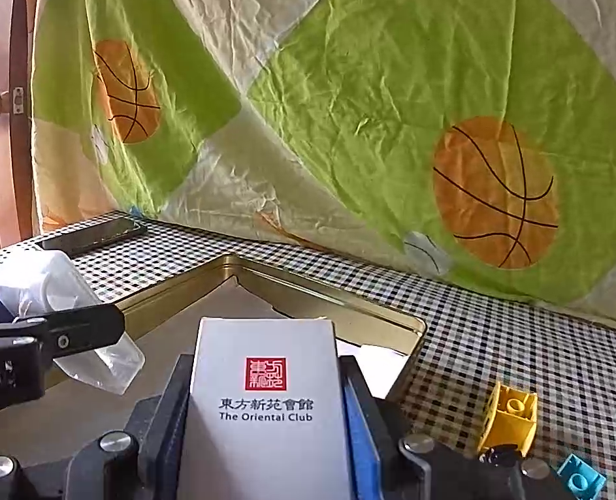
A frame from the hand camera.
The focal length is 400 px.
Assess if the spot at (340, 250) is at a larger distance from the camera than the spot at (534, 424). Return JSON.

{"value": true}

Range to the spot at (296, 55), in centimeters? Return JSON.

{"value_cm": 42.6}

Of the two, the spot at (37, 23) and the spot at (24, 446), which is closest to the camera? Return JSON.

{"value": "spot at (24, 446)"}

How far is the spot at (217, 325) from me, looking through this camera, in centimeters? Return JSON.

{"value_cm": 11.4}

